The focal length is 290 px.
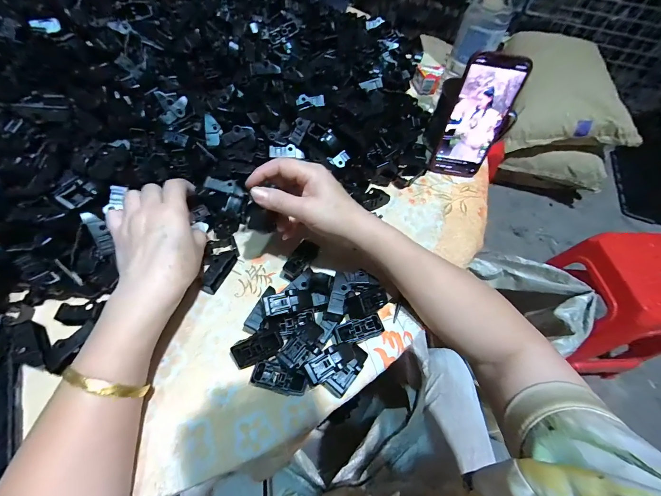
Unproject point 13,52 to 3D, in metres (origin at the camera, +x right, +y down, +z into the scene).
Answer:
(-0.347, -0.214, 0.317)

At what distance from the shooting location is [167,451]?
242mm

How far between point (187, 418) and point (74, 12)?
0.515 meters

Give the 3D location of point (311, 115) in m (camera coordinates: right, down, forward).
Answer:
(-0.026, -0.183, 0.401)

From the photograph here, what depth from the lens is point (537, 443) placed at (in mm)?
225

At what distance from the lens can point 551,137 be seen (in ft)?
4.313

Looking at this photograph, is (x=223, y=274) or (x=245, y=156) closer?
(x=223, y=274)

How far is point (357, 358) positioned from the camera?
0.280 m

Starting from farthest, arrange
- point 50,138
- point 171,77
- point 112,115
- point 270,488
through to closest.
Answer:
point 270,488 → point 171,77 → point 112,115 → point 50,138

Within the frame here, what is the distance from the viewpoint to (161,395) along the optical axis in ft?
0.864

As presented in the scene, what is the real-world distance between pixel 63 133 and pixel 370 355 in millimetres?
397

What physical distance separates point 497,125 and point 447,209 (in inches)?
5.26

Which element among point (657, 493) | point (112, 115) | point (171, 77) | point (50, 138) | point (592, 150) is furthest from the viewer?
point (592, 150)

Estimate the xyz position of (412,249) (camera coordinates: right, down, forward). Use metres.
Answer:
(0.082, 0.002, 0.290)

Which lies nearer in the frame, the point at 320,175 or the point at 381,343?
the point at 320,175

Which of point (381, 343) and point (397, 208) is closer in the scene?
point (381, 343)

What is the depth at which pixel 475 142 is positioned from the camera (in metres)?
0.426

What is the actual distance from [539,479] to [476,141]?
39.3cm

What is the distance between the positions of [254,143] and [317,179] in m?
0.161

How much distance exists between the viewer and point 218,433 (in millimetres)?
252

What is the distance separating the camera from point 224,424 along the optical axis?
0.838 feet

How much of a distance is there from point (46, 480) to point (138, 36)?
0.483m

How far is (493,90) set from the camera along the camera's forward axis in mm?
375
